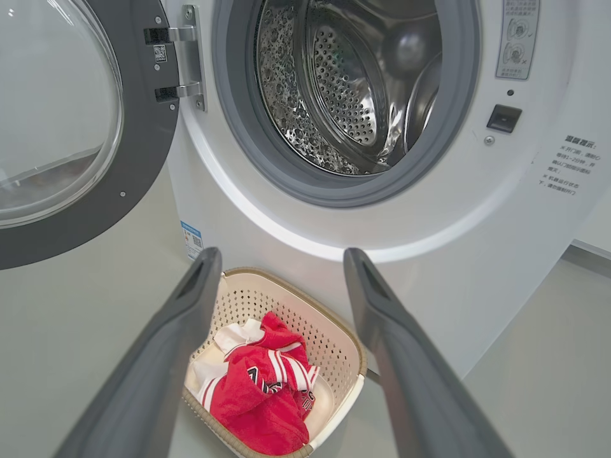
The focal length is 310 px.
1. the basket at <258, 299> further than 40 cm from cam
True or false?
true
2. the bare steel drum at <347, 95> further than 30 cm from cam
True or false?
true
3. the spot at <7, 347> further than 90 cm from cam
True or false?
false
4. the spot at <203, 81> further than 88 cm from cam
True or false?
false
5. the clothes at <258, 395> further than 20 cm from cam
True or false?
true
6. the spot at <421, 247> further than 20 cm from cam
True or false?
true
